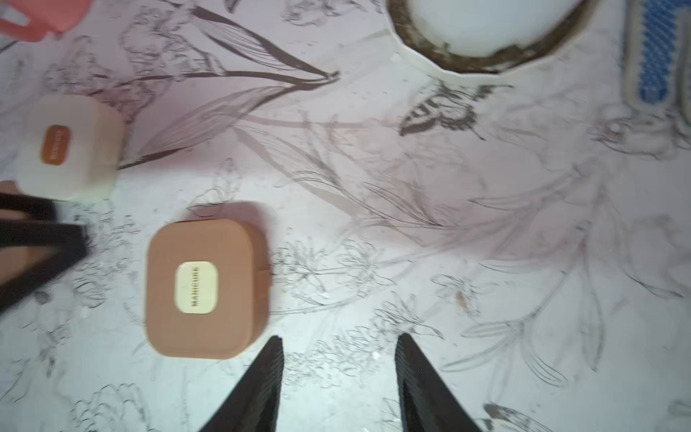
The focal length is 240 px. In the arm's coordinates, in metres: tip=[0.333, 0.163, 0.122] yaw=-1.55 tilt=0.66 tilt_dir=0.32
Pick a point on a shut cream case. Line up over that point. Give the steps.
Shut cream case: pixel (67, 146)
Going straight down, the gripper lands at: (370, 299)
Offset right in the image ≈ -0.313 m
Offset up in the image ≈ 0.136 m
Image right, in the arm's axes = (cos(yaw), sin(yaw)) = (cos(-1.55), sin(-1.55)) = (0.021, -1.000)
Image up, in the arm's axes = (-sin(yaw), cos(yaw)) = (1.000, 0.021)
Move = offset right × image right + offset up × image up = -0.313 × (0.021, -1.000) + 0.136 × (1.000, 0.021) = (0.129, 0.316) m
Goal = tip + move = (0.333, 0.163) + (0.129, 0.316) = (0.462, 0.479) m
Length of the move = √(0.129² + 0.316²) = 0.341 m
Lined up before moving (within 0.02 m)? 0.341 ≥ 0.02, so no
